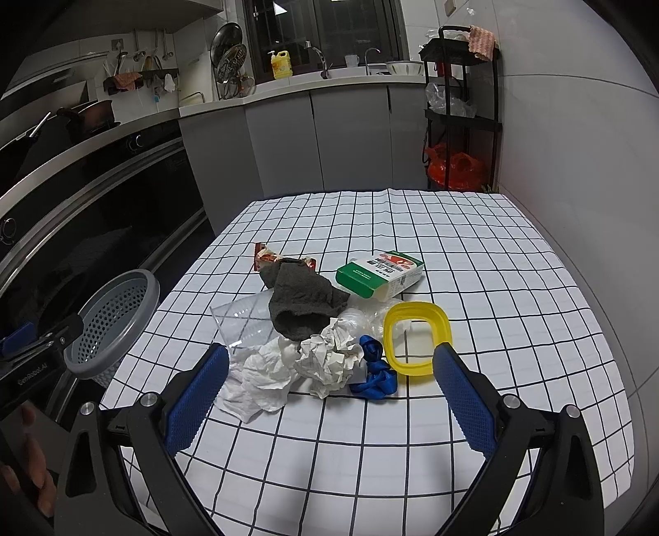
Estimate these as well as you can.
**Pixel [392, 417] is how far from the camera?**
about 19.7cm

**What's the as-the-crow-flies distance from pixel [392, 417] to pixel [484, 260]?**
about 28.2cm

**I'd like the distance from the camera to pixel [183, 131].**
about 67.3cm

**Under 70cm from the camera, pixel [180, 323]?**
yes

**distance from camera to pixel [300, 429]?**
about 19.9cm

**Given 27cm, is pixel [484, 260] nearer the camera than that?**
no

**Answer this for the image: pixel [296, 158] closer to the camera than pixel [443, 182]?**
no

